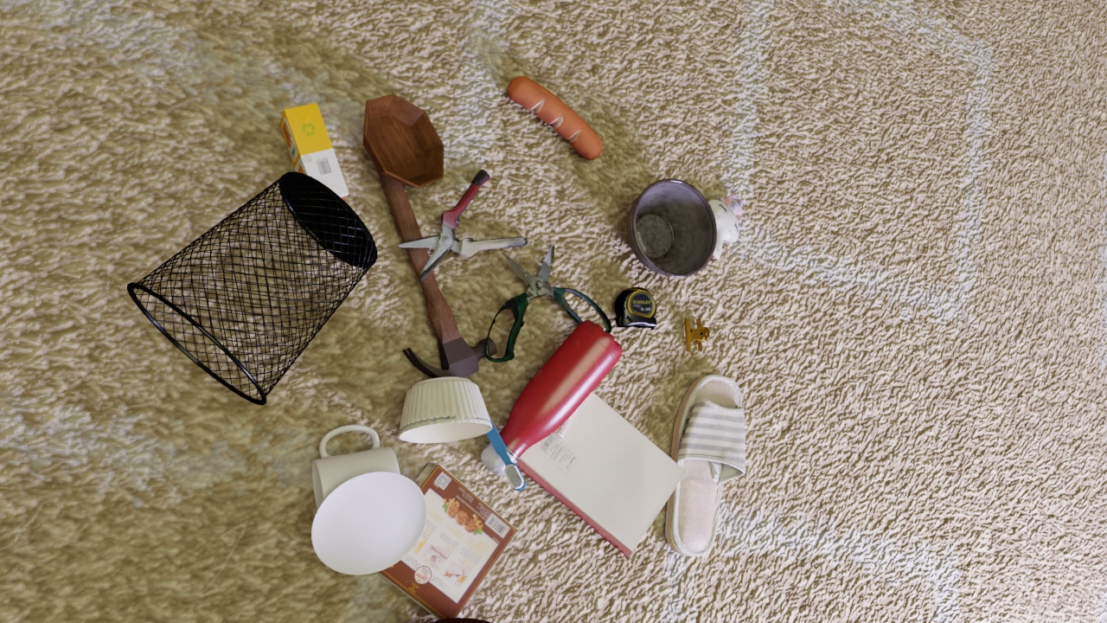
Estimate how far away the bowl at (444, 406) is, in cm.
99.1
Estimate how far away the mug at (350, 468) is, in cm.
95.7
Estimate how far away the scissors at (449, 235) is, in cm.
106.0
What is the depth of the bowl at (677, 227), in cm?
117.5
